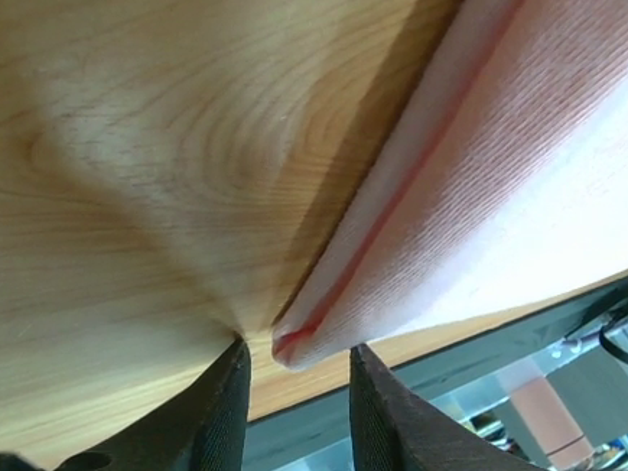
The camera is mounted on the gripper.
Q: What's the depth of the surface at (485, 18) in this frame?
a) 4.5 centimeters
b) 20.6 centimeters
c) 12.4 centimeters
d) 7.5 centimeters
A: d
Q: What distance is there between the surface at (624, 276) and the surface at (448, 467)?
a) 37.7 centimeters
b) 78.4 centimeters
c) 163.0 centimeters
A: a
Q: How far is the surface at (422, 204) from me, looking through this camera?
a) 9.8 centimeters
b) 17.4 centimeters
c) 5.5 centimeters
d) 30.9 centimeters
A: a
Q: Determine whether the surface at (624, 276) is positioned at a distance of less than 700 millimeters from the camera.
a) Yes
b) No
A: a
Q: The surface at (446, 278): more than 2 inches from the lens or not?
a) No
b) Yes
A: b
